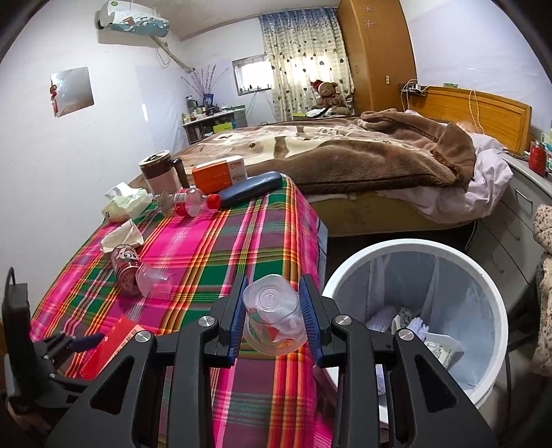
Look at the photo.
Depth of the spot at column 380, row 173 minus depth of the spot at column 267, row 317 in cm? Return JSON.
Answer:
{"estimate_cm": 49.2}
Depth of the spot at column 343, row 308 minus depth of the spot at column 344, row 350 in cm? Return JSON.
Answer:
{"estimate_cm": 17.4}
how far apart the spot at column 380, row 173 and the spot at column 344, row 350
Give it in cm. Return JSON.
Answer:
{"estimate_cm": 65.3}
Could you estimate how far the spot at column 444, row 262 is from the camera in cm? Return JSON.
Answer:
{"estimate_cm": 21.9}
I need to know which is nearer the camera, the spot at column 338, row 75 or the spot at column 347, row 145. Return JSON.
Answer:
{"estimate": "spot at column 347, row 145"}
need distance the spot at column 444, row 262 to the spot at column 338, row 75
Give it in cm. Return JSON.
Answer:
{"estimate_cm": 267.5}
